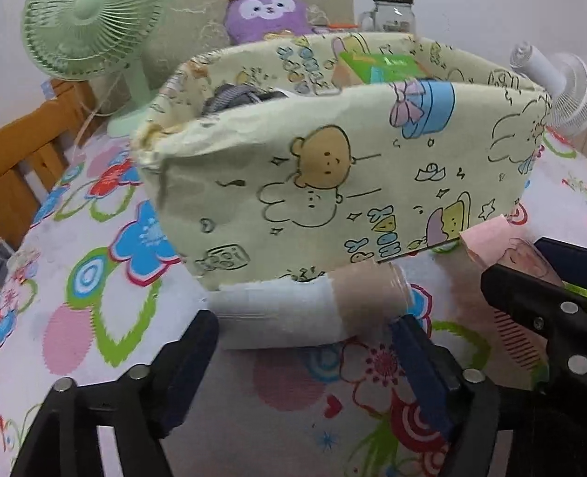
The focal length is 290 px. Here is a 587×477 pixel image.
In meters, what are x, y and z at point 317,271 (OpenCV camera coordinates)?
(0.012, 0.016, 0.140)

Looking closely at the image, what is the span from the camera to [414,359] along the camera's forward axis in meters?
0.09

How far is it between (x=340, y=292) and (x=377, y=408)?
55mm

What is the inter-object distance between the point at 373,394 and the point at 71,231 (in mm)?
288

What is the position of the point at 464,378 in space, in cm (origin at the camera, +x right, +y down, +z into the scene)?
(4.9, 4.1, 6.6)

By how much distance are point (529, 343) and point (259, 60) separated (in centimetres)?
25.7

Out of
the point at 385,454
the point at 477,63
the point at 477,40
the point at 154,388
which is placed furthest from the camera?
the point at 477,40

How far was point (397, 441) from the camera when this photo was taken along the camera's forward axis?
0.09 meters

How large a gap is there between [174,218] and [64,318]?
0.15m

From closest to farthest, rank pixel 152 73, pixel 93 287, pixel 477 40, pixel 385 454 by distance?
1. pixel 385 454
2. pixel 93 287
3. pixel 152 73
4. pixel 477 40

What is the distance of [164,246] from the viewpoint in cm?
18.8

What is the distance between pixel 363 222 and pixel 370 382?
0.233ft

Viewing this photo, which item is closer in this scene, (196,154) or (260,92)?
(196,154)

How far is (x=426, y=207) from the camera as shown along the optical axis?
12.2cm

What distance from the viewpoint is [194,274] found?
12.8 cm

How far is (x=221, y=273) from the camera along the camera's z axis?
125 mm

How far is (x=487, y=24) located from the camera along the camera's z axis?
467 millimetres

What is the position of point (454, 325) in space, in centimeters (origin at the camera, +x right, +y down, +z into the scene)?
(8.0, 4.4, 12.3)

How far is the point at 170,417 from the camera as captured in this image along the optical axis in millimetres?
64

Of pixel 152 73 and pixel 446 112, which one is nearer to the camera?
pixel 446 112

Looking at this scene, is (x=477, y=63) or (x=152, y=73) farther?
(x=152, y=73)

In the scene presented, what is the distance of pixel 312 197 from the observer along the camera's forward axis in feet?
0.34

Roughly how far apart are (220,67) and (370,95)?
0.522ft
